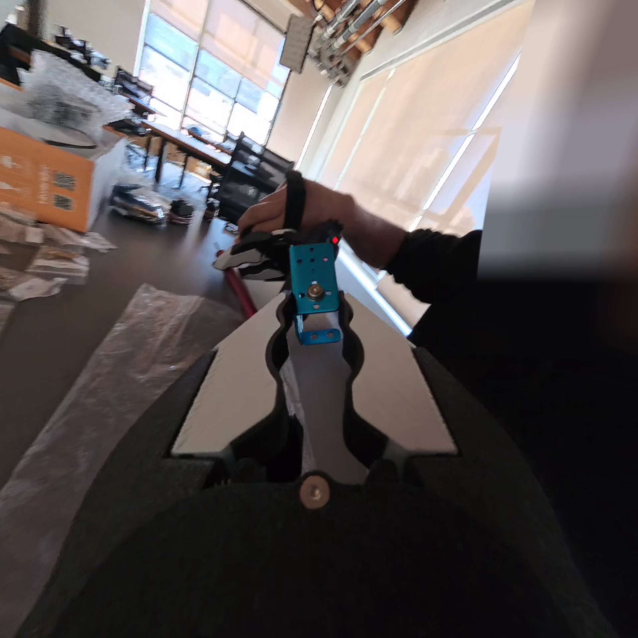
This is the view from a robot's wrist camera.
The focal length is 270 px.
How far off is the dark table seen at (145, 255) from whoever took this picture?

Around 36.0 centimeters.

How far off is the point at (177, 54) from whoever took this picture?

Around 447.0 centimeters.

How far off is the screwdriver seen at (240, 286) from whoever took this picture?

Around 38.5 centimeters.

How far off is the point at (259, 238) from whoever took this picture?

Around 32.5 centimeters.

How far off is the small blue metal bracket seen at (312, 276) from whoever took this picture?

Around 14.4 centimeters.

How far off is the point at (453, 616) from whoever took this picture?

Around 3.8 centimeters.

